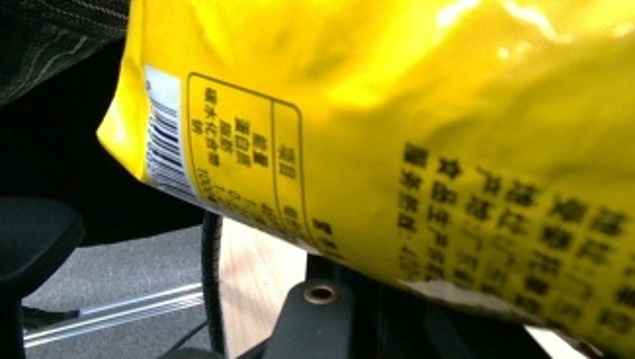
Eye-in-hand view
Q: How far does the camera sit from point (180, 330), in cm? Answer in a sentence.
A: Measured from the camera, point (180, 330) is 109.6 centimeters away.
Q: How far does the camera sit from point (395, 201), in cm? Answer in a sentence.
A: Measured from the camera, point (395, 201) is 7.1 centimeters away.
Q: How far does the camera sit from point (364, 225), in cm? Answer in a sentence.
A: Measured from the camera, point (364, 225) is 7.8 centimeters away.
